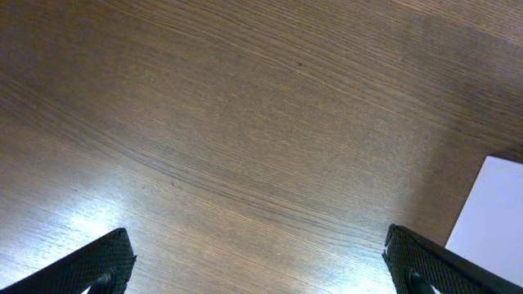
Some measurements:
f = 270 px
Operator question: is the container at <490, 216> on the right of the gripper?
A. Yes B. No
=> A
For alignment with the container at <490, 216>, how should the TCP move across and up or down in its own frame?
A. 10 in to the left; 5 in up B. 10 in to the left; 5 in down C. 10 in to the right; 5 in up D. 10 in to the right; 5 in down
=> D
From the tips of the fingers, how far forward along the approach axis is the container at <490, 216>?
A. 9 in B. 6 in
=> B
